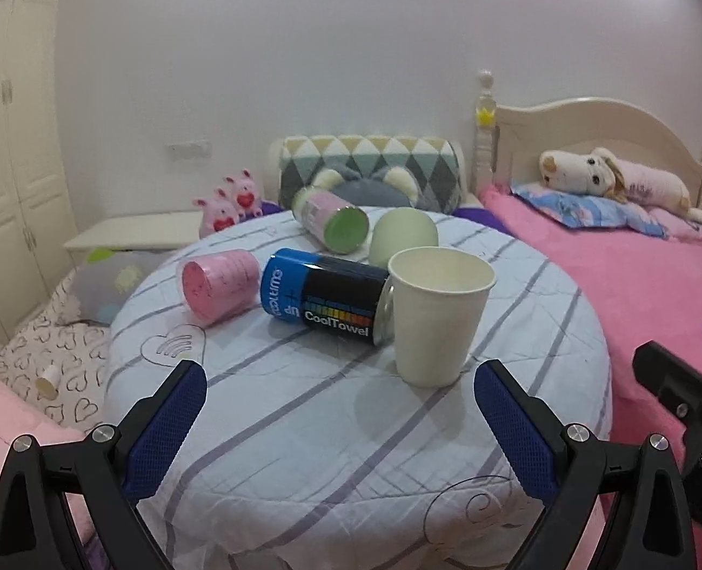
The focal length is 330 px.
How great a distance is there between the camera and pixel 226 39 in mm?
1033

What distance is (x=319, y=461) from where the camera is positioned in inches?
6.90

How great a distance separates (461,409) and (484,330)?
0.10m

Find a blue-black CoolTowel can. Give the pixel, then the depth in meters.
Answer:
[326, 297], 0.256 meters

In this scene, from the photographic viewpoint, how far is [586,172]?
0.99 meters

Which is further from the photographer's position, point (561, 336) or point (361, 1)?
point (361, 1)

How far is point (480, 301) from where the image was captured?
19.0cm

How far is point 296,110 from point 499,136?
83.0cm

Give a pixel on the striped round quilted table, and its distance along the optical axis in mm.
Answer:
(291, 430), 194 mm

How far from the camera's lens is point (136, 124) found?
3.991ft

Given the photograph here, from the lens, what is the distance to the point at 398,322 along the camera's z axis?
21.6 centimetres

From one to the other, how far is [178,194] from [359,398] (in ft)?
5.00

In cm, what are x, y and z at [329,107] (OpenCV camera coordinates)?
(-7.9, -69.5, 117.8)

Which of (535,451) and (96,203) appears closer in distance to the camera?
(535,451)

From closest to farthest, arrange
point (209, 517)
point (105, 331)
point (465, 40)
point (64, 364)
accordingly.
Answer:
point (209, 517)
point (64, 364)
point (105, 331)
point (465, 40)

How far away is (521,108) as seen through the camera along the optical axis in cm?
110.4

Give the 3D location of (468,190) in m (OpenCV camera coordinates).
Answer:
(0.496, -0.390, 1.296)

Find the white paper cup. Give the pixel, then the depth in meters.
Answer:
(435, 315), 0.192 meters

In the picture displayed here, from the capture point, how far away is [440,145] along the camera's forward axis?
1145 mm

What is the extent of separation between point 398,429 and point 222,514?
0.395 ft
